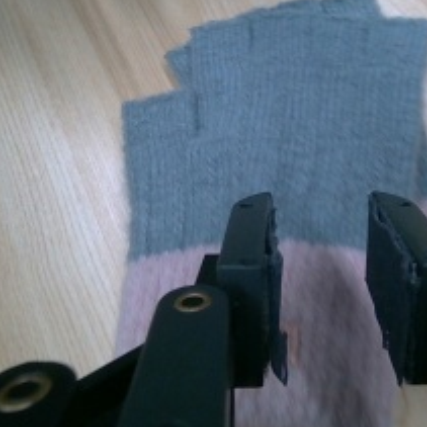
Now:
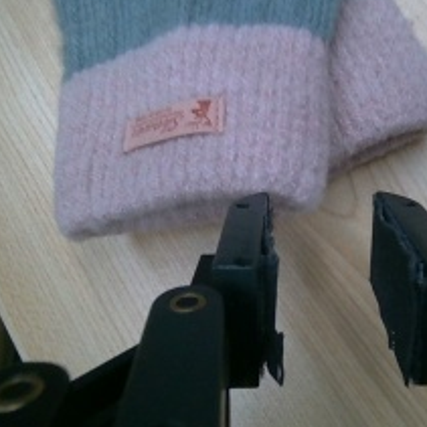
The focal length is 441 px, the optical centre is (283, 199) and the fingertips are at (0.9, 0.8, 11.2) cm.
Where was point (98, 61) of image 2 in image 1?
[166, 248]
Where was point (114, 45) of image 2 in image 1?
[182, 231]
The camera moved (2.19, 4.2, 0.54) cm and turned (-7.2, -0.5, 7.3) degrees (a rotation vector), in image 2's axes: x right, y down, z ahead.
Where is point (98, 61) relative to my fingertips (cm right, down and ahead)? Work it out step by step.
Same point in image 1: (166, 248)
Lens distortion: small
Corrected for the turn = (166, 248) rotated by (7.2, 0.5, -7.3) degrees = (175, 207)
Parallax in y = 207 - 61 = 146 px
Pixels from centre = 207 - 199 = 8 px
Depth = (focal length * move down - pixels from centre * move ahead) / parallax = (441 * 4.2 - 8 * 0.54) / 146 = (1852.2 - 4.32) / 146 = 1847.88 / 146 = 12.7 cm
Right of the camera = (x - centre x) * depth / focal length = (98 - 283) * 12.7 / 441 = -5.3 cm
Down from the camera = (y - centre y) * depth / focal length = (61 - 199) * 12.7 / 441 = -4.0 cm
From the fingertips = (right, down, depth) - fingertips = (-5.3, -4.0, 12.7) - (0.9, 0.8, 11.2) = (-6.2, -4.8, 1.5) cm
Would the fingertips close on that exact spot? no
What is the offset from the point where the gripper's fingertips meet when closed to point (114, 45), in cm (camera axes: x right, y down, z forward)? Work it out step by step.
Same point in image 1: (182, 231)
Lens distortion: small
Corrected for the turn = (182, 231) rotated by (7.2, 0.5, -7.3) degrees = (188, 188)
Parallax in y = 188 - 45 = 143 px
Pixels from centre = 188 - 199 = -11 px
Depth = (focal length * move down - pixels from centre * move ahead) / parallax = (441 * 4.2 - (-11) * 0.54) / 143 = (1852.2 - (-5.94)) / 143 = 1858.14 / 143 = 13.0 cm
Right of the camera = (x - centre x) * depth / focal length = (114 - 283) * 13.0 / 441 = -5.0 cm
Down from the camera = (y - centre y) * depth / focal length = (45 - 199) * 13.0 / 441 = -4.5 cm
From the fingertips = (right, down, depth) - fingertips = (-5.0, -4.5, 13.0) - (0.9, 0.8, 11.2) = (-5.9, -5.3, 1.8) cm
Would the fingertips close on that exact spot? no
